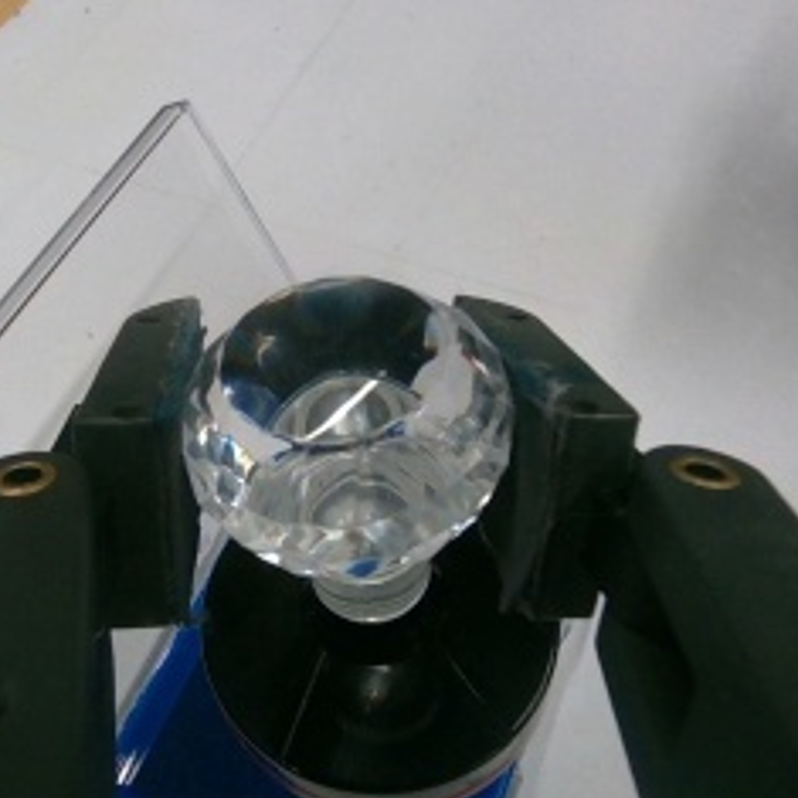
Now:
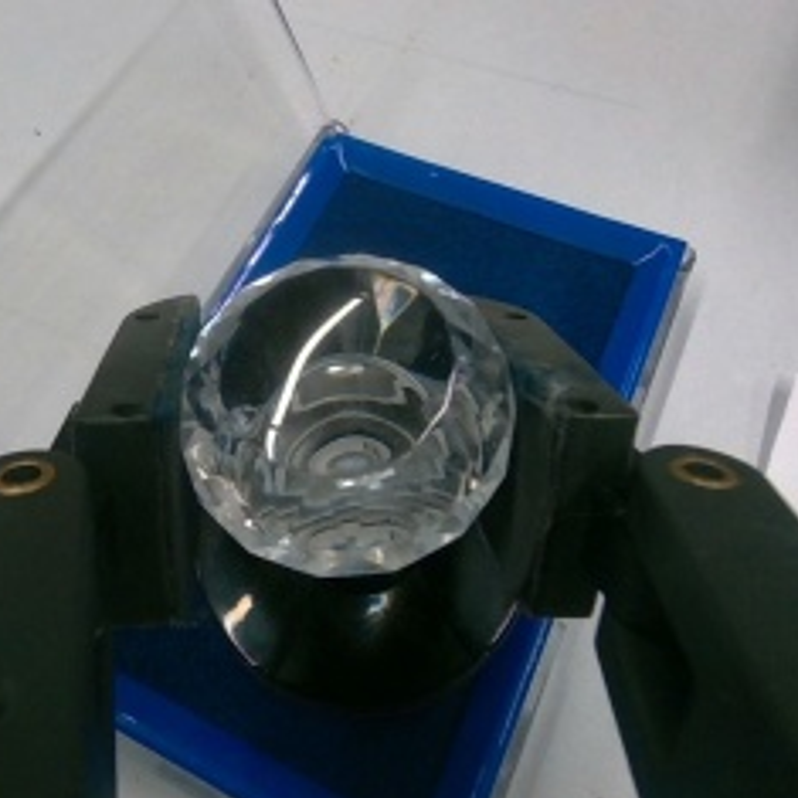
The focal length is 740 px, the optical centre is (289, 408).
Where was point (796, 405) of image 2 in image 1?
hidden
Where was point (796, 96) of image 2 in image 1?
[713, 301]
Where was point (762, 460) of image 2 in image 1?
hidden
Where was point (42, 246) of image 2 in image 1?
hidden
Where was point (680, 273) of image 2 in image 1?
hidden
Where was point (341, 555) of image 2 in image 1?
moved
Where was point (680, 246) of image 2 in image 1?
hidden
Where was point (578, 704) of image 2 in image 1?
out of view
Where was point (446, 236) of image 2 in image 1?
hidden
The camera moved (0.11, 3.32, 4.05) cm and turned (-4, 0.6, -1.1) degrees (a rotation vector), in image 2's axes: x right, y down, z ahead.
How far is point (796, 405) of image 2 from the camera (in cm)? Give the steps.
Match in image 1: hidden, so can't triangulate
Depth by eye ~ 15.1 cm
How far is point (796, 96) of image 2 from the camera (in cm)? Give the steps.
Match in image 1: (713, 301)
Lens distortion: small
Without the rotation = (713, 301) rotated by (4, -0.6, 1.1) degrees = (710, 257)
Disparity in y = 257 - 96 = 161 px
Pixels from centre = 257 - 408 = -151 px
Depth = (focal length * move down - pixels from centre * move ahead) / disparity = (740 * 3.32 - (-151) * 4.05) / 161 = (2456.8 - (-611.55)) / 161 = 3068.35 / 161 = 19.1 cm
